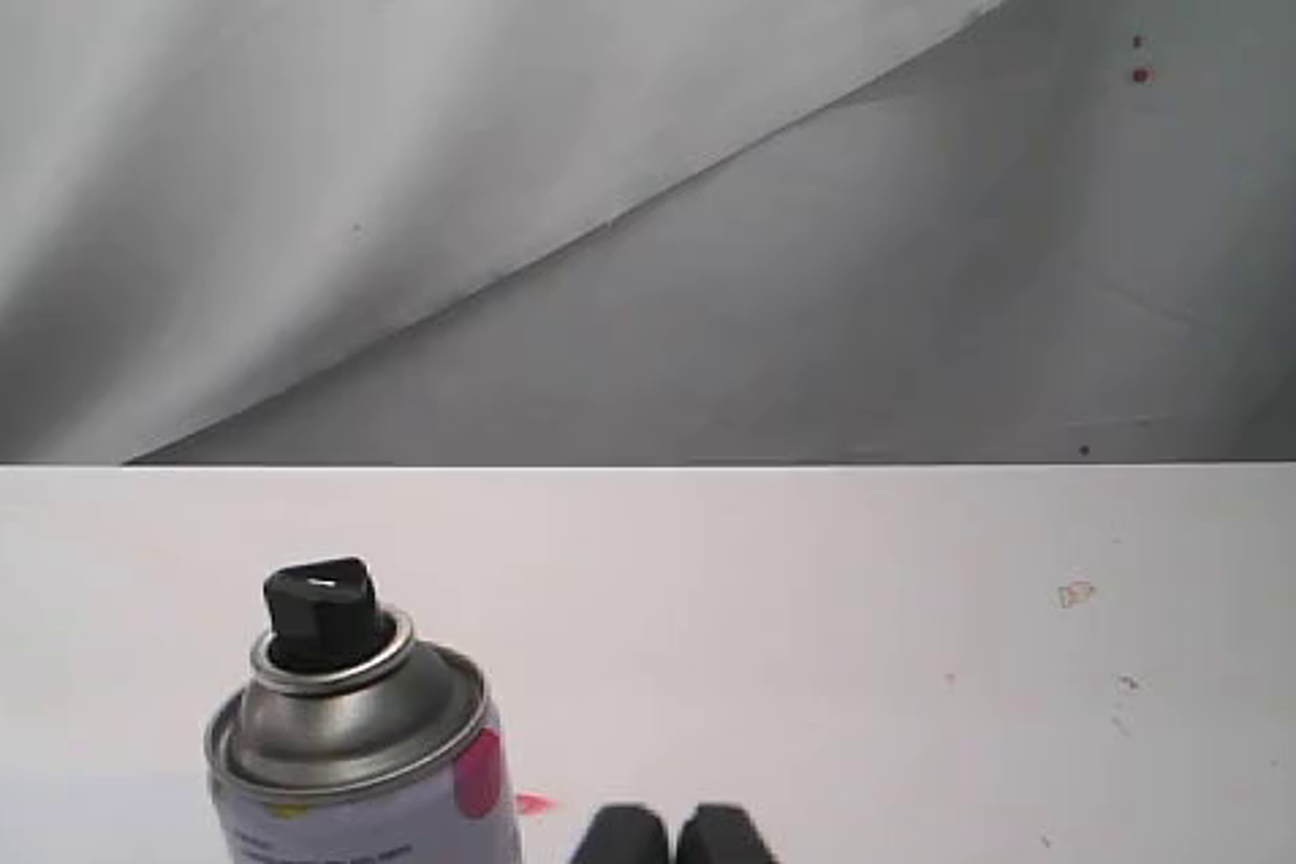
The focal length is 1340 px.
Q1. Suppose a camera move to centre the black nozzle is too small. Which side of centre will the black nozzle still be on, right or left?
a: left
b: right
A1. a: left

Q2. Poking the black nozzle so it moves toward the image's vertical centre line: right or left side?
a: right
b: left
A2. b: left

